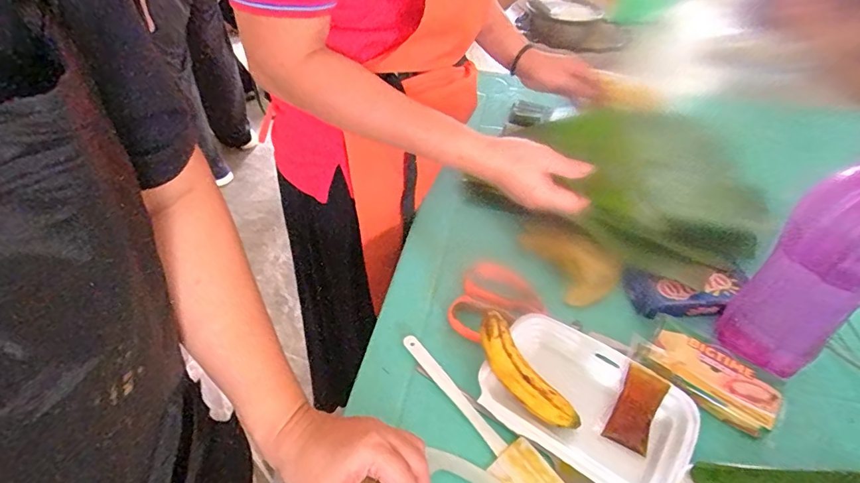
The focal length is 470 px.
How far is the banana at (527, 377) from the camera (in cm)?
43.4
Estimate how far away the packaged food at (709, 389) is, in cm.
45.0
